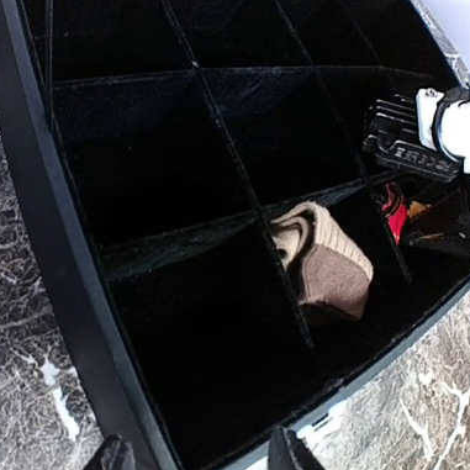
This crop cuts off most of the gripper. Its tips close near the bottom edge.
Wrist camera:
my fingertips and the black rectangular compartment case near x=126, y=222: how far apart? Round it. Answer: 14 centimeters
